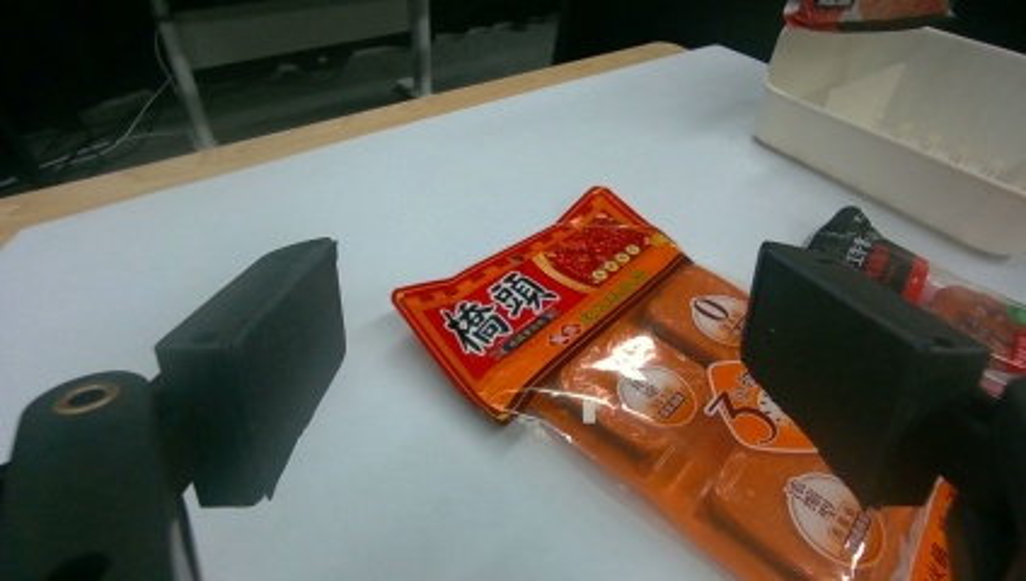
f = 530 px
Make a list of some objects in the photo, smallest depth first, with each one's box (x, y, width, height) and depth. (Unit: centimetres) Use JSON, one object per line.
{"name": "orange snack package", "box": [392, 186, 552, 393], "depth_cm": 26.9}
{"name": "red food package", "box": [392, 189, 295, 232], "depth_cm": 27.2}
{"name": "white plastic basket", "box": [757, 29, 269, 228], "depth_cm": 46.3}

